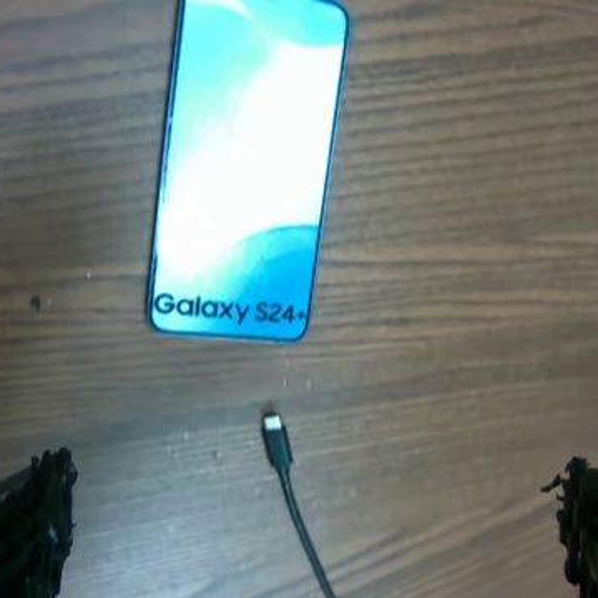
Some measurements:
Question: how far to the phone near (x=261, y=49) from the fingertips
A. 40 cm
B. 20 cm
Answer: B

